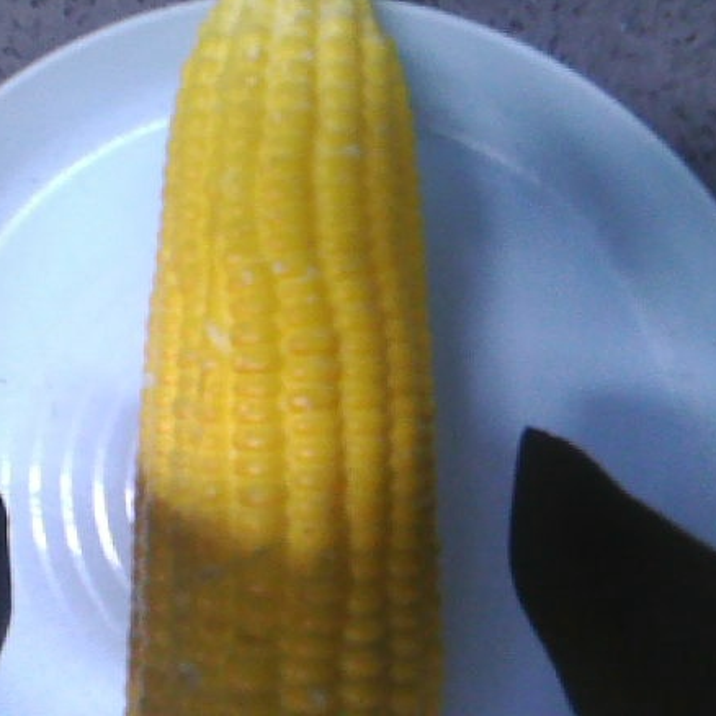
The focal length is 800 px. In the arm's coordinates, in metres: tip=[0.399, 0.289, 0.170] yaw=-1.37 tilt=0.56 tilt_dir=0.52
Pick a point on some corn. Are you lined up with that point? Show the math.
Corn: at (285, 577)
Spot straight below the gripper: (270, 525)
Gap right in the picture ~ 0.003 m
Gap up in the picture ~ -0.007 m
Picture right, in the arm's axes = (cos(yaw), sin(yaw)) = (cos(-1.37), sin(-1.37)) = (0.199, -0.980)
Picture up, in the arm's axes = (-sin(yaw), cos(yaw)) = (0.980, 0.199)
Move = gap right * picture right + gap up * picture up = 0.003 * (0.199, -0.980) + (-0.007) * (0.980, 0.199) = (-0.006, -0.004) m
Goal = tip + move = (0.399, 0.289) + (-0.006, -0.004) = (0.393, 0.285) m
Distance to move = sqrt((-0.006)**2 + (-0.004)**2) = 0.007 m
Lined up (within 0.02 m)? 0.007 < 0.02, so yes
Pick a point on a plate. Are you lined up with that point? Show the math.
Plate: at (605, 316)
Spot straight below the gripper: (270, 525)
Gap right in the picture ~ 0.056 m
Gap up in the picture ~ 0.033 m
Picture right, in the arm's axes = (cos(yaw), sin(yaw)) = (cos(-1.37), sin(-1.37)) = (0.199, -0.980)
Picture up, in the arm's axes = (-sin(yaw), cos(yaw)) = (0.980, 0.199)
Move = gap right * picture right + gap up * picture up = 0.056 * (0.199, -0.980) + 0.033 * (0.980, 0.199) = (0.043, -0.048) m
Goal = tip + move = (0.399, 0.289) + (0.043, -0.048) = (0.442, 0.241) m
Distance to move = sqrt(0.043**2 + (-0.048)**2) = 0.064 m
Lined up (within 0.02 m)? 0.064 >= 0.02, so no
